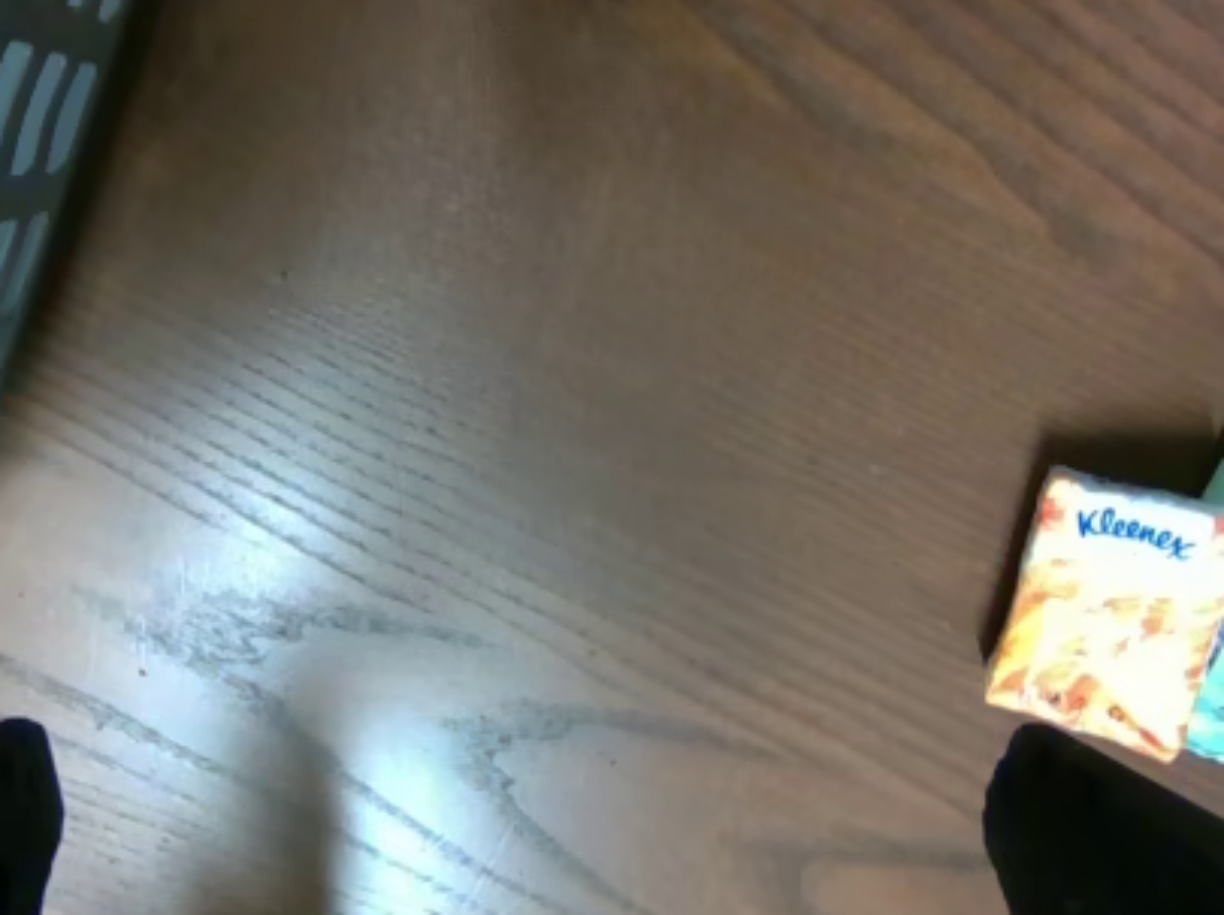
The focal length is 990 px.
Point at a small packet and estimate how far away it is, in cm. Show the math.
Location: (1137, 554)
Edges: (1020, 579), (1213, 641)
Apparent size = √((1213 - 1020)² + (641 - 579)²) = 203 px
True size ≈ 5.8 cm
Depth = focal length · true size / apparent size = 990 · 5.8 / 203 = 28.3 cm
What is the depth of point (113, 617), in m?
0.306
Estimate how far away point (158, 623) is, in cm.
30.7
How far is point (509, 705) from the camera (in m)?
0.318
